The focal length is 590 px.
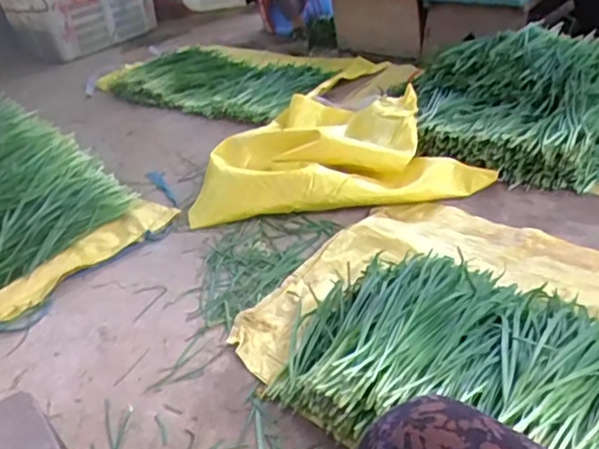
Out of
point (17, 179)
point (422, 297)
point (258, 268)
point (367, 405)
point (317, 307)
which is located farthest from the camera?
point (17, 179)

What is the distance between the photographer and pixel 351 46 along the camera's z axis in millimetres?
2085

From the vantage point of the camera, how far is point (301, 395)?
2.818ft

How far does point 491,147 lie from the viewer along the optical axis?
1341mm

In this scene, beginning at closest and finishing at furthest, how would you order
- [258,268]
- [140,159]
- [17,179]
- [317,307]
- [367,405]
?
[367,405] → [317,307] → [258,268] → [17,179] → [140,159]

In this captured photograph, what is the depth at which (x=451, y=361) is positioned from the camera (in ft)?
2.577

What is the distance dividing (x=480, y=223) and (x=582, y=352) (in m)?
0.478

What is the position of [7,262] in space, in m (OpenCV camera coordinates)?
(-0.582, 0.076, 1.184)

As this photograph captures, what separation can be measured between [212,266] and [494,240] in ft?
1.836

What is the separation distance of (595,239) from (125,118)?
131.9 cm

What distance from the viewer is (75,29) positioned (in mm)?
2449

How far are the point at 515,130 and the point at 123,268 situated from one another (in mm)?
908

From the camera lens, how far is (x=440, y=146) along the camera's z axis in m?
1.395

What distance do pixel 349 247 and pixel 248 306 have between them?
0.772ft

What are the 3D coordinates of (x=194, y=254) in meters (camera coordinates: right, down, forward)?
(-0.218, 0.062, 1.227)

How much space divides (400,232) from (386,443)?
2.709 feet

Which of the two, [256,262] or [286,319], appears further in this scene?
[256,262]

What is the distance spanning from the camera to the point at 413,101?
1.415 meters

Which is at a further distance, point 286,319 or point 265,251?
point 265,251

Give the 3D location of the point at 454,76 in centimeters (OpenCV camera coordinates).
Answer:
(38.9, -37.2, 149.2)

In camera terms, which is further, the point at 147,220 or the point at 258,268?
the point at 147,220

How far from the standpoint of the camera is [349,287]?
3.374 feet

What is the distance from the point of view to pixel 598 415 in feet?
2.170
